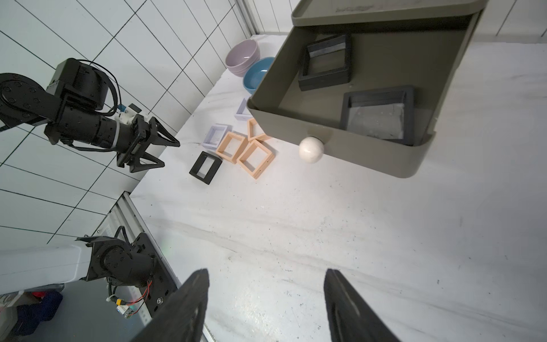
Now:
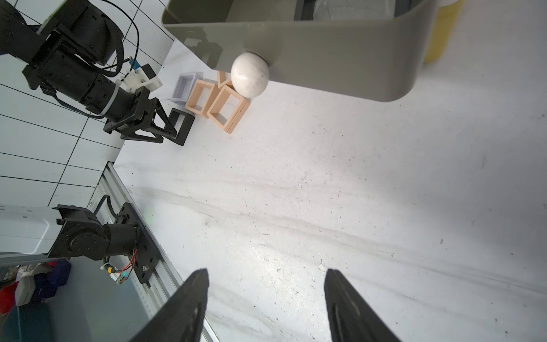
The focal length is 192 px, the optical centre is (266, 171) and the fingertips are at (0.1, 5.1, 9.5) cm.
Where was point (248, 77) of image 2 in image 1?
[312, 152]
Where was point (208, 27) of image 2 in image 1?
[283, 118]
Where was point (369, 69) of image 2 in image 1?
[395, 162]
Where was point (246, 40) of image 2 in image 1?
[309, 130]
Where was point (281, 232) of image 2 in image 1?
[303, 269]
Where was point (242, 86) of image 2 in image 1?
[308, 157]
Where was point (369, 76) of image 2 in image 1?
[394, 165]
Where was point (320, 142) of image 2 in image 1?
[336, 195]
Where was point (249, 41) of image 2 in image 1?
[312, 130]
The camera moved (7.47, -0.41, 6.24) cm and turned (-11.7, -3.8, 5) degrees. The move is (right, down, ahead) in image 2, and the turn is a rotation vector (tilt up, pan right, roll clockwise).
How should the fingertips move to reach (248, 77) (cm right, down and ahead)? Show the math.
Match in image 1: (312, 152)
Lens distortion: small
Without the rotation = (312, 152) rotated by (11.7, 3.8, -5) degrees = (324, 105)
Disparity in x = 324 - 248 = 76 px
Pixels from centre = 324 - 266 = 58 px
Depth = (focal length * move right - pixels from centre * move ahead) / disparity = (192 * 7.47 - 58 * 6.24) / 76 = (1434.24 - 361.92) / 76 = 1072.32 / 76 = 14.1 cm
Right of the camera: about -1.3 cm
Down from the camera: about -6.4 cm
Offset = (right, down, depth) - fingertips = (-1.3, -6.4, 14.1) - (0.1, 5.1, 9.5) = (-1.4, -11.5, 4.6) cm
Between the fingers? no
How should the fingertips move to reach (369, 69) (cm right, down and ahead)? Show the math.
Match in image 1: (395, 162)
Lens distortion: small
Without the rotation = (395, 162) rotated by (11.7, 3.8, -5) degrees = (417, 107)
Disparity in x = 417 - 369 = 48 px
Pixels from centre = 417 - 266 = 151 px
Depth = (focal length * move right - pixels from centre * move ahead) / disparity = (192 * 7.47 - 151 * 6.24) / 48 = (1434.24 - 942.24) / 48 = 492 / 48 = 10.2 cm
Right of the camera: about 5.5 cm
Down from the camera: about -5.0 cm
Offset = (right, down, depth) - fingertips = (5.5, -5.0, 10.2) - (0.1, 5.1, 9.5) = (5.4, -10.1, 0.7) cm
Between the fingers? no
